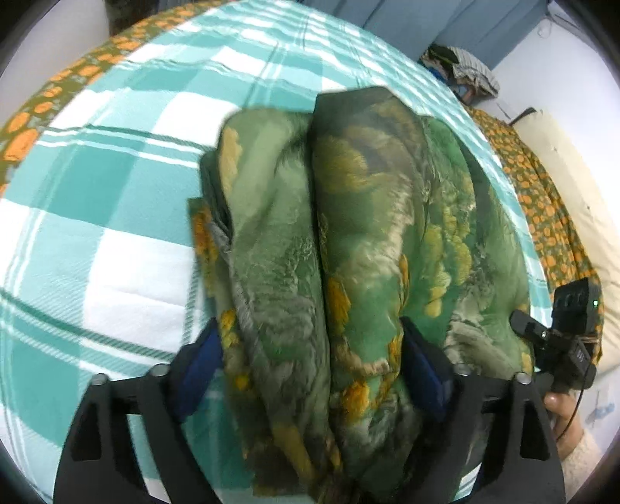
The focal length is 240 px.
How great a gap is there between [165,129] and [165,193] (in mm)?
73

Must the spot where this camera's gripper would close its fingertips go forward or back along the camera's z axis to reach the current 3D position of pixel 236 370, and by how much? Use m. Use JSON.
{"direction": "back", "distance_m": 0.045}

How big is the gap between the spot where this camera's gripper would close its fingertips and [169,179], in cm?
14.0

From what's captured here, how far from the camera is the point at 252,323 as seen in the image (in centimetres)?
7.7

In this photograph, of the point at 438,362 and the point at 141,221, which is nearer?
the point at 438,362

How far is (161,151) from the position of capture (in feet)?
0.504

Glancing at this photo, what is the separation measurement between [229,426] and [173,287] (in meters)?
0.095

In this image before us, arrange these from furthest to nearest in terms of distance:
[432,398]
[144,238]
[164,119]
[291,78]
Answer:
[291,78], [164,119], [144,238], [432,398]

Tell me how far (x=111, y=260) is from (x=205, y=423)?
0.388 feet

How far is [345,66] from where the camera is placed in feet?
1.294

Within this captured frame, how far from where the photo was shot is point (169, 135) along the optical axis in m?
0.161

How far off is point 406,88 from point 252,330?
75.2 centimetres

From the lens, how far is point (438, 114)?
56.6 centimetres

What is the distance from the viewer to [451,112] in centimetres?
72.6

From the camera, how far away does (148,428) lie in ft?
0.130

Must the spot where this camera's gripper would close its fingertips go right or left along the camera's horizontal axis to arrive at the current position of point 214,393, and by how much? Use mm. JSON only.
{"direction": "left", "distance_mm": 58}

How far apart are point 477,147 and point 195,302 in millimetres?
990

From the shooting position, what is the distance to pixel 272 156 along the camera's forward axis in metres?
0.086

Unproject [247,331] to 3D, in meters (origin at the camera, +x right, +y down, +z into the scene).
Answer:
(-0.021, 0.026, 0.078)

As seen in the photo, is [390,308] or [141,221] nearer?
[390,308]

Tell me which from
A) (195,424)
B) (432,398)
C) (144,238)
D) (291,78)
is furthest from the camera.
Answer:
(291,78)

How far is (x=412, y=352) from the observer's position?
0.264ft

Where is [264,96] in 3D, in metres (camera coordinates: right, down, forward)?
(-0.053, -0.187, 0.230)

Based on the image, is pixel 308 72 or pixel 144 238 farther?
pixel 308 72

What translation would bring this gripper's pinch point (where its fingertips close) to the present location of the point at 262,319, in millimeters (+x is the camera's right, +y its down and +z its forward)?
(-15, -14, -54)

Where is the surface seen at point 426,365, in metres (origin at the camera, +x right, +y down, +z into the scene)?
(0.041, 0.038, 0.071)

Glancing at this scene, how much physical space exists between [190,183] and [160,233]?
4.5 cm
